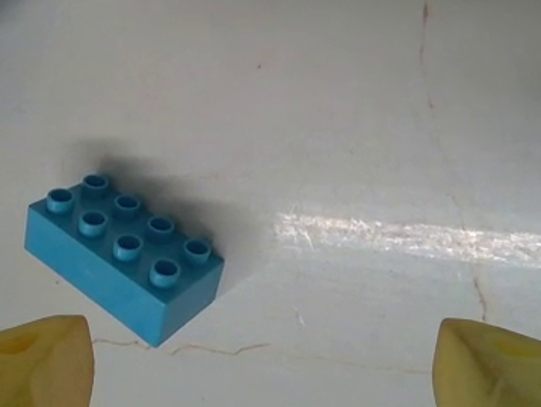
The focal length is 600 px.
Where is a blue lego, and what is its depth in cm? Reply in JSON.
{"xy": [123, 254], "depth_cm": 18.8}
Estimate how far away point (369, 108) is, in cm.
16.1
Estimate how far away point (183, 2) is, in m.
0.185
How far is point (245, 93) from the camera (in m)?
0.181
